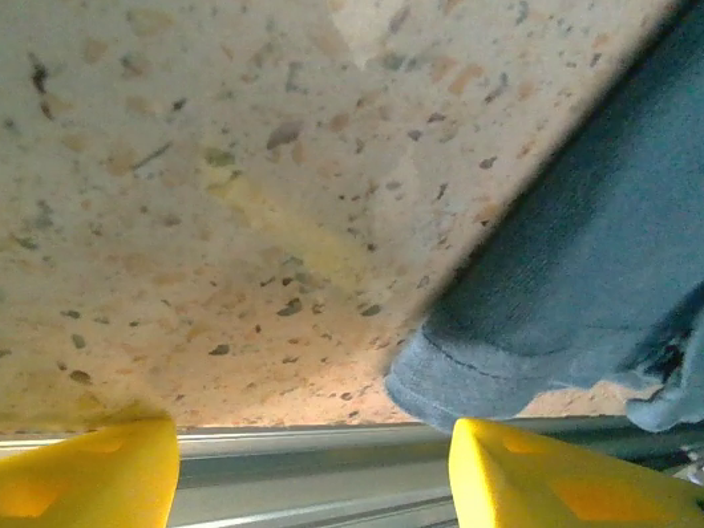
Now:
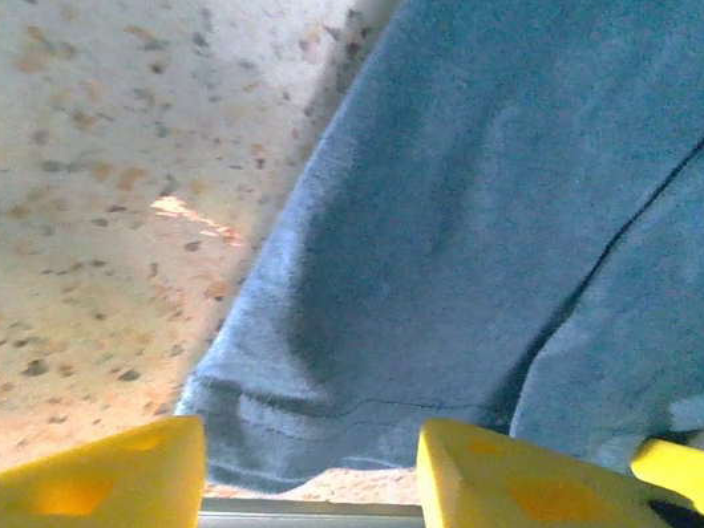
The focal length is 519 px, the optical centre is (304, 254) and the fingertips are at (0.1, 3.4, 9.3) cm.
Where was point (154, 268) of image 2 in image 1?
[443, 189]
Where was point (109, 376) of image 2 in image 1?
[353, 312]
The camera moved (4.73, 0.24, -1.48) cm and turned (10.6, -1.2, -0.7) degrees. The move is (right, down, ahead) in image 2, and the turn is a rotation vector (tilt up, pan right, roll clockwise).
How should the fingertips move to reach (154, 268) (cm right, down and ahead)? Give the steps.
In image 1: (443, 189)
Lens distortion: small
Without the rotation = (443, 189) rotated by (-10.6, 1.2, 0.7) degrees = (454, 287)
Disparity in x = 454 − 154 = 300 px
Pixels from centre = 454 − 304 = 150 px
Depth = (focal length × move right − pixels from centre × move ahead) ÷ disparity = (519 × 4.73 − 150 × (-1.48)) ÷ 300 = (2454.87 − (-222)) ÷ 300 = 2676.87 ÷ 300 = 8.9 cm
Right of the camera = (x − centre x) × depth ÷ focal length = (154 − 304) × 8.9 ÷ 519 = -2.6 cm
Down from the camera = (y − centre y) × depth ÷ focal length = (268 − 254) × 8.9 ÷ 519 = 0.2 cm
Offset = (right, down, depth) − fingertips = (-2.6, 0.2, 8.9) − (0.1, 3.4, 9.3) = (-2.7, -3.2, -0.4) cm
If I closed now, would that point be between the fingertips? no
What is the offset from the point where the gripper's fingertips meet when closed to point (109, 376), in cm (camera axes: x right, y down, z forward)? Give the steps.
In image 1: (353, 312)
Lens distortion: small
Without the rotation = (353, 312) rotated by (-10.6, 1.2, 0.7) degrees = (365, 413)
Disparity in x = 365 − 109 = 256 px
Pixels from centre = 365 − 304 = 61 px
Depth = (focal length × move right − pixels from centre × move ahead) ÷ disparity = (519 × 4.73 − 61 × (-1.48)) ÷ 256 = (2454.87 − (-90.28)) ÷ 256 = 2545.15 ÷ 256 = 9.9 cm
Right of the camera = (x − centre x) × depth ÷ focal length = (109 − 304) × 9.9 ÷ 519 = -3.7 cm
Down from the camera = (y − centre y) × depth ÷ focal length = (376 − 254) × 9.9 ÷ 519 = 2.3 cm
Offset = (right, down, depth) − fingertips = (-3.7, 2.3, 9.9) − (0.1, 3.4, 9.3) = (-3.8, -1.1, 0.6) cm
If I closed now, would that point be between the fingertips? maybe
